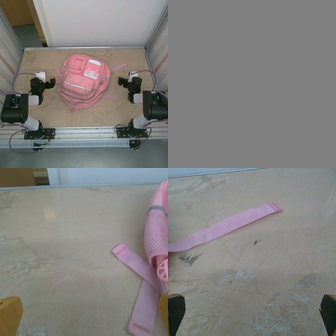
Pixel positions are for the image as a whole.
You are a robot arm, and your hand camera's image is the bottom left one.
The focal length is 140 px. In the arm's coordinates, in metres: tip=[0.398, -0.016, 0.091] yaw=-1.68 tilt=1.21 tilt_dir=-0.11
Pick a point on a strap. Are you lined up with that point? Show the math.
Strap: pixel (145, 286)
Spot straight below the gripper: (87, 329)
Error right in the picture: about 0.078 m
Error up in the picture: about 0.052 m
Picture right, in the arm's axes = (cos(yaw), sin(yaw)) = (cos(-1.68), sin(-1.68)) = (-0.109, -0.994)
Picture up, in the arm's axes = (-sin(yaw), cos(yaw)) = (0.994, -0.109)
Move = error right * picture right + error up * picture up = 0.078 * (-0.109, -0.994) + 0.052 * (0.994, -0.109) = (0.043, -0.083) m
Target = tip + move = (0.398, -0.016) + (0.043, -0.083) = (0.441, -0.099) m
Length of the move = sqrt(0.043^2 + (-0.083)^2) = 0.093 m
Lined up (within 0.02 m)? 0.093 >= 0.02, so no
